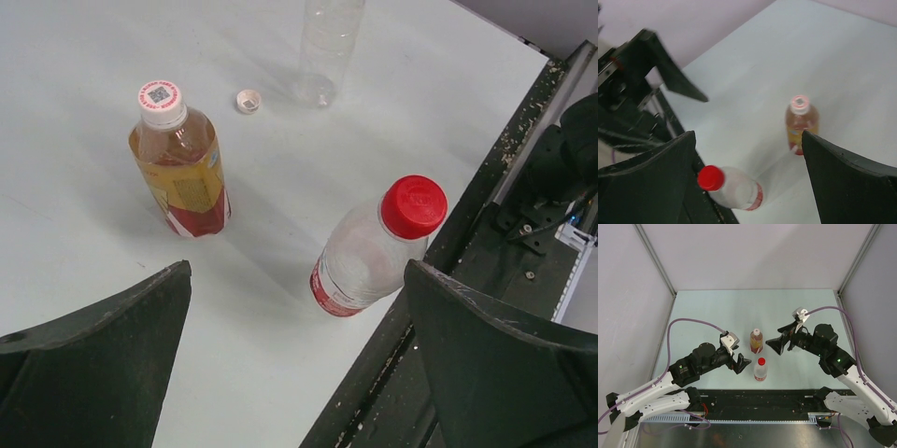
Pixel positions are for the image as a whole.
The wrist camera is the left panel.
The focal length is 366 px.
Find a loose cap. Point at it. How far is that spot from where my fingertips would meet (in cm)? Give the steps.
Where the fingertips would meet: at (297, 270), depth ≈ 14.9 cm
Loose cap: at (248, 100), depth ≈ 47.7 cm
Forward = object depth - fingertip depth = 47.7 - 14.9 = 32.8 cm
Right of the fingertips ≈ -6.9 cm
Down from the fingertips ≈ -18.4 cm
Distance = √(forward² + right² + down²) = √(32.8² + (-6.9)² + (-18.4)²) = 38.2 cm
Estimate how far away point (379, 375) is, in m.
0.369
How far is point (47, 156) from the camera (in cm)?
41.9
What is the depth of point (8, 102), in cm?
44.0
